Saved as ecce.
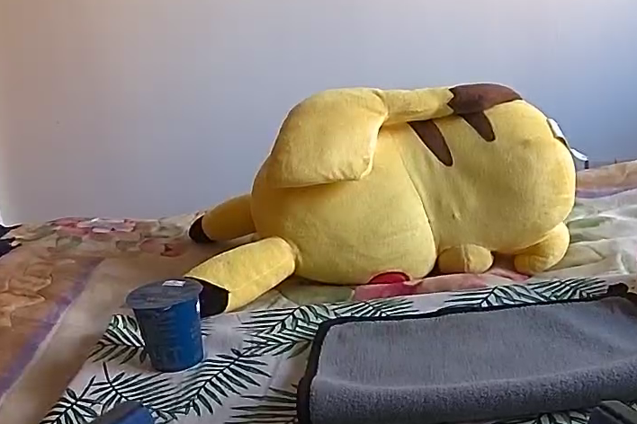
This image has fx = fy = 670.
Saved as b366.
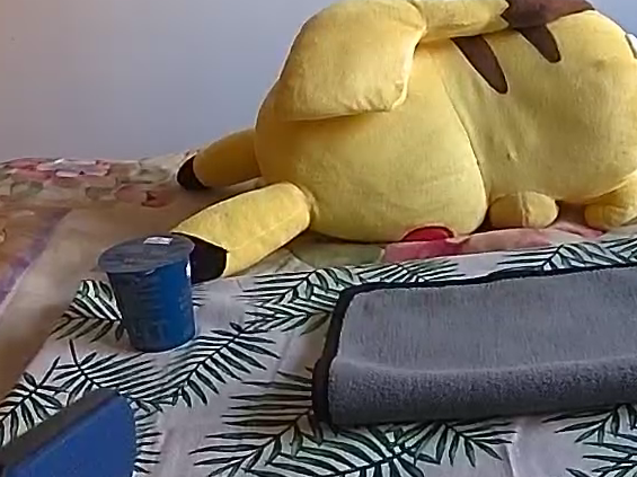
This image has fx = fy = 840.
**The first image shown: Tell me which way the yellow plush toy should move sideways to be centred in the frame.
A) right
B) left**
B) left

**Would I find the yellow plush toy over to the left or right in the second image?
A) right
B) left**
A) right

